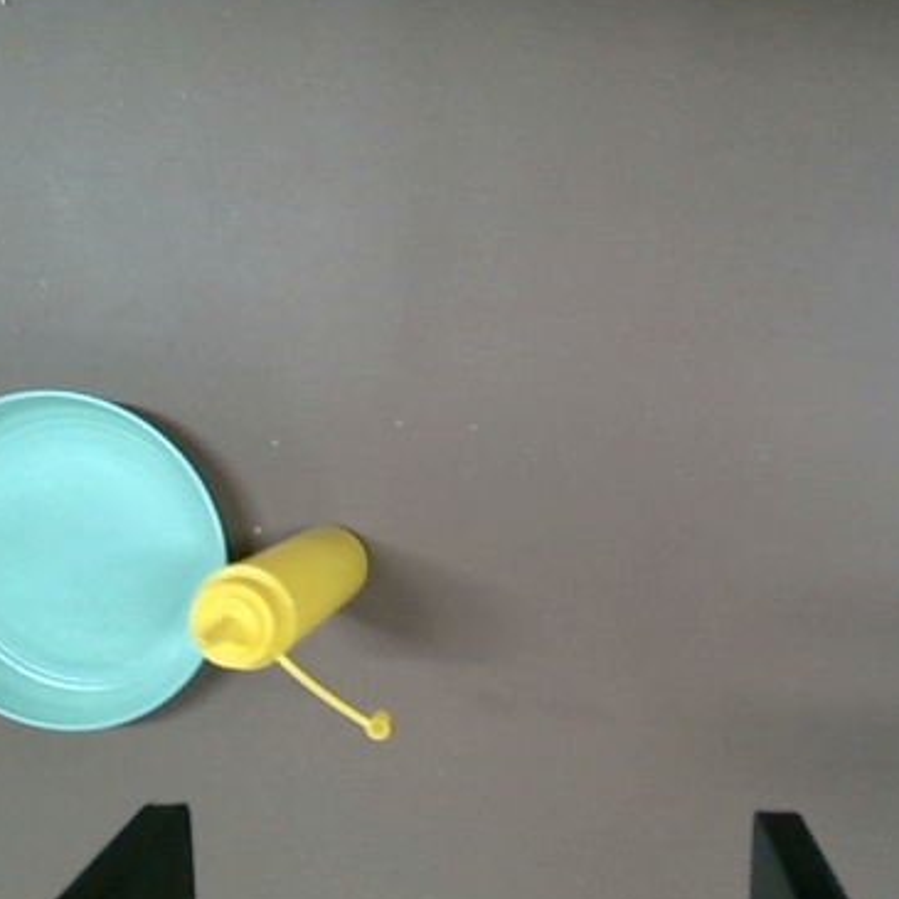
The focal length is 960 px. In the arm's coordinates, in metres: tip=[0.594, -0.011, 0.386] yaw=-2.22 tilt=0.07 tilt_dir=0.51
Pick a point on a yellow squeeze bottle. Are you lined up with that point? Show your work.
Yellow squeeze bottle: at (254, 609)
Going straight down, the gripper lands at: (559, 528)
Offset right in the picture ≈ -0.126 m
Offset up in the picture ≈ -0.015 m
Picture right, in the arm's axes = (cos(yaw), sin(yaw)) = (cos(-2.22), sin(-2.22)) = (-0.605, -0.797)
Picture up, in the arm's axes = (-sin(yaw), cos(yaw)) = (0.797, -0.605)
Move = offset right × picture right + offset up × picture up = -0.126 × (-0.605, -0.797) + (-0.015) × (0.797, -0.605) = (0.064, 0.109) m
Target = tip + move = (0.594, -0.011) + (0.064, 0.109) = (0.658, 0.098) m
Distance to move = √(0.064² + 0.109²) = 0.126 m
Lined up (within 0.02 m)? 0.126 ≥ 0.02, so no
